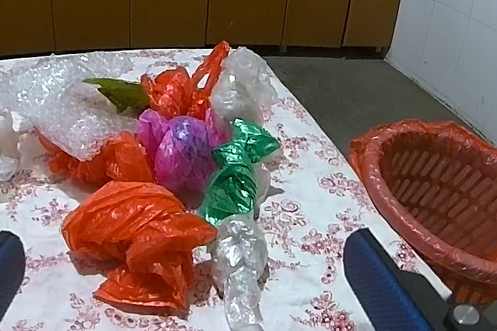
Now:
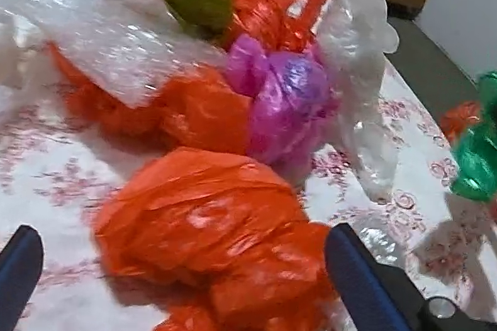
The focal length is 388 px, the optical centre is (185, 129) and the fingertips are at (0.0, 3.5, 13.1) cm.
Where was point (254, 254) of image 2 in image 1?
[142, 229]
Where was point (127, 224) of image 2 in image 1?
[77, 221]
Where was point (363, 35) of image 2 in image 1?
[242, 93]
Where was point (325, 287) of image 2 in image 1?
[182, 244]
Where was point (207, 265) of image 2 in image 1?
[119, 238]
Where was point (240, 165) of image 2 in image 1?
[141, 186]
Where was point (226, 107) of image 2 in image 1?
[134, 155]
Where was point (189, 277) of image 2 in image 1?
[116, 251]
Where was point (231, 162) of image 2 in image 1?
[136, 185]
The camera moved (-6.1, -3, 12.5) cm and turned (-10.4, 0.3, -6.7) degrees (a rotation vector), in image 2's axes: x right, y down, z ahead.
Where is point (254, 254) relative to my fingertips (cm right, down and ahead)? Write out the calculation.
Same point in image 1: (142, 229)
Lens distortion: small
Corrected for the turn = (142, 229) rotated by (10.4, -0.3, 6.7) degrees = (134, 151)
Parallax in x = 134 − 254 = -120 px
Pixels from centre = 134 − 185 = -51 px
Depth = (focal length × move right − pixels from centre × move ahead) ÷ parallax = (388 × (-6.1) − (-51) × 12.5) ÷ (-120) = (-2366.8 − (-637.5)) ÷ (-120) = -1729.3 ÷ (-120) = 14.4 cm
Right of the camera ≈ 2.7 cm
Down from the camera ≈ 4.9 cm
Offset = (right, down, depth) − fingertips = (2.7, 4.9, 14.4) − (0.0, 3.5, 13.1) = (2.7, 1.4, 1.3) cm
If I closed now, would that point be between the fingertips? maybe
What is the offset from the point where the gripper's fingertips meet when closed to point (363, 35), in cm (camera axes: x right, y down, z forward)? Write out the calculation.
Same point in image 1: (242, 93)
Lens distortion: too large to triangulate
Depth by eye ≈ 23.1 cm
Right of the camera ≈ 11.7 cm
Down from the camera ≈ -6.2 cm
Offset = (right, down, depth) − fingertips = (11.7, -6.2, 23.1) − (0.0, 3.5, 13.1) = (11.7, -9.7, 10.0) cm
If I closed now, would that point be between the fingertips? no
